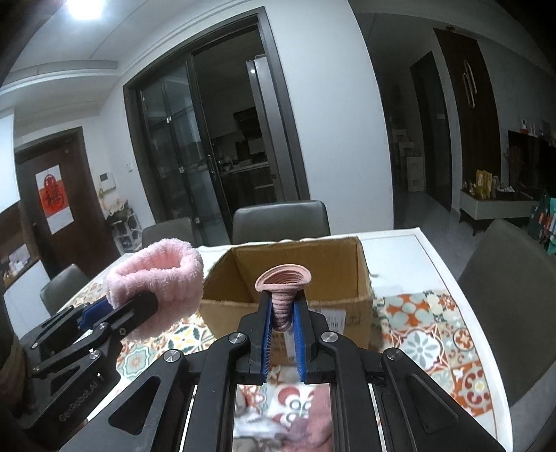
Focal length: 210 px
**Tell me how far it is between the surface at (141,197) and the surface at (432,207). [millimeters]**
approx 3556mm

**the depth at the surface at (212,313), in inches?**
It's about 10.6in away.

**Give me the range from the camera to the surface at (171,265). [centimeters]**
The surface at (171,265) sits about 15.6cm away.

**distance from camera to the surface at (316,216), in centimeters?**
70.6cm, roughly.

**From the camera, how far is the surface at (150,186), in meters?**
It's roughly 1.823m from the lens.

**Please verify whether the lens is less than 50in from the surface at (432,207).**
no

